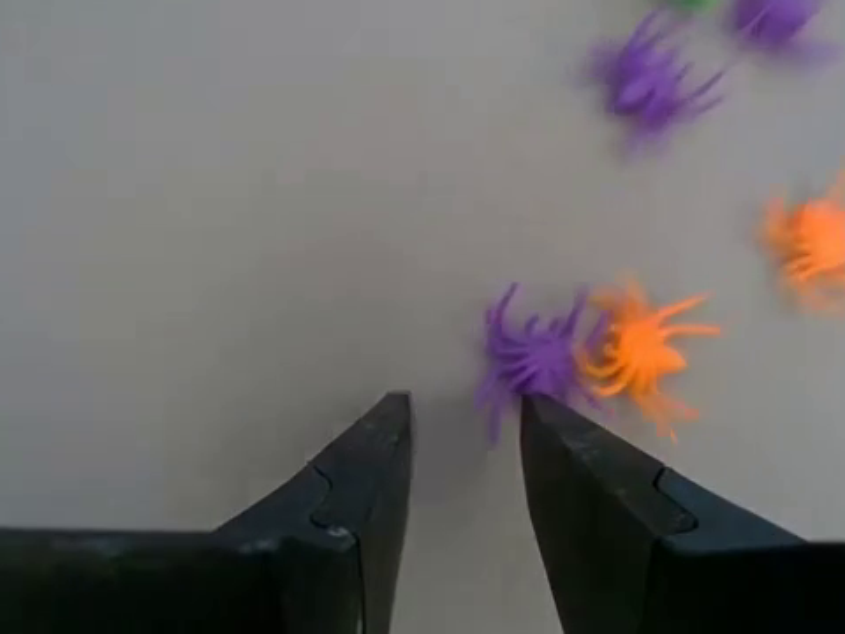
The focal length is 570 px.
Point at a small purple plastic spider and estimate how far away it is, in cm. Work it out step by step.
Position in the image: (641, 73)
Endpoints: (631, 36), (682, 123)
Size in the image = √((682 - 631)² + (123 - 36)²) = 101 px
Real size ≈ 2.2 cm
Depth = focal length · real size / size in the image = 570 · 2.2 / 101 = 12.4 cm
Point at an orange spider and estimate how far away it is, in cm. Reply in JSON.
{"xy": [814, 238], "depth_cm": 12.9}
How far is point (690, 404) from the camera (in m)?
0.12
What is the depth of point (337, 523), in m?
0.06
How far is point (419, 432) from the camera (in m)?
0.11
